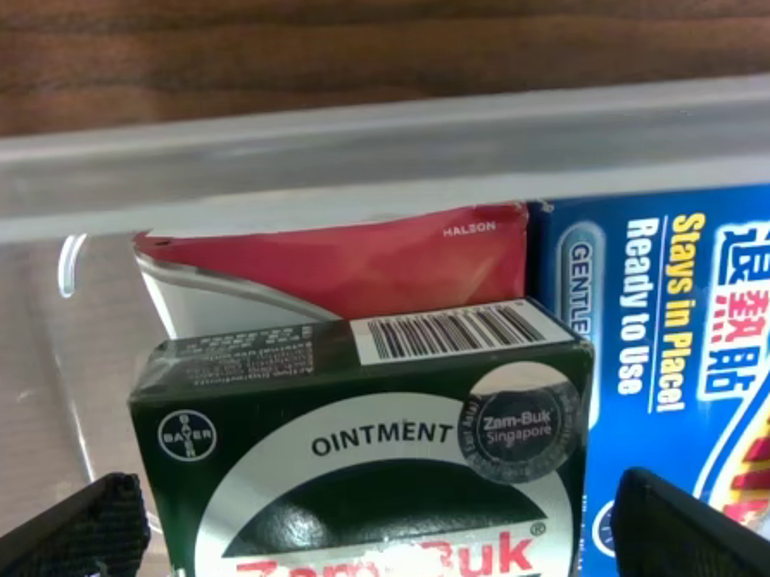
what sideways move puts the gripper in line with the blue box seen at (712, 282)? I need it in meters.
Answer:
0.066m right
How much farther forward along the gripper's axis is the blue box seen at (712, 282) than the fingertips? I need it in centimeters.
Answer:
2.5cm
